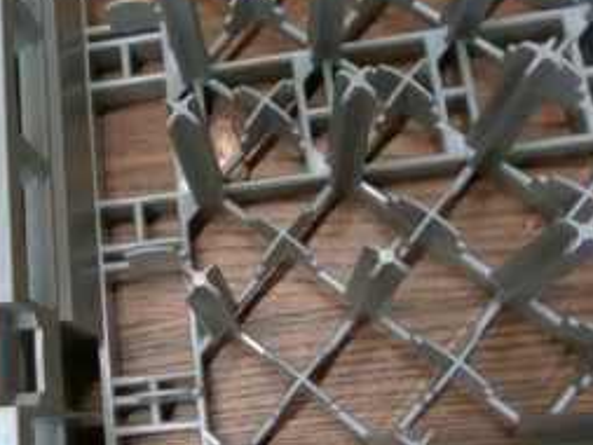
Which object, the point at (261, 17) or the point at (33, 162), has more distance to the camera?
the point at (261, 17)
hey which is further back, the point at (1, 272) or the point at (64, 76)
the point at (64, 76)
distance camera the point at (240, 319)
29.4 centimetres
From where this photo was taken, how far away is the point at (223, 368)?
28.8 centimetres
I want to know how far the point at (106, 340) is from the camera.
27.7 centimetres
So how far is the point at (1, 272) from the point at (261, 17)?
16.4 centimetres
